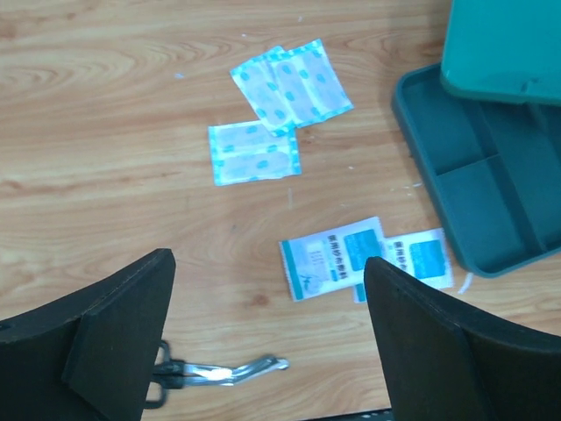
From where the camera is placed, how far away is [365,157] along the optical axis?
1.297ft

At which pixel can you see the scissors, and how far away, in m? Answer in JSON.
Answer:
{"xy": [216, 373], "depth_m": 0.353}

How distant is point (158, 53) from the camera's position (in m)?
0.40

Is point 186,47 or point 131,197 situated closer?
point 131,197

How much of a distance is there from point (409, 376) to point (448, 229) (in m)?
0.30

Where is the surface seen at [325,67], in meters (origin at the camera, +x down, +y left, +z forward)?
(-0.152, -0.048, 0.406)

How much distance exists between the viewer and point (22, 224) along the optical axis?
1.195ft

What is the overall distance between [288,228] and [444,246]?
0.16 metres

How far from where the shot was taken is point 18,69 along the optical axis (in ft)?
1.27

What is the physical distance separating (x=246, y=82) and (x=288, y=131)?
6.8 cm

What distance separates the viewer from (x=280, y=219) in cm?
38.1

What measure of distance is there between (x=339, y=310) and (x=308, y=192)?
120mm

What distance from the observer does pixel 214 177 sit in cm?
38.2

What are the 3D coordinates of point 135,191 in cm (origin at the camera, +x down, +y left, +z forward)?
(-1.9, 14.6, 37.6)

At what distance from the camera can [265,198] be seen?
1.256ft

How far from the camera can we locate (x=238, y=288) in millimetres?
368

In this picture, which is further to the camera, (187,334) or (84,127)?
(84,127)

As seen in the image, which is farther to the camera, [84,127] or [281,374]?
[84,127]
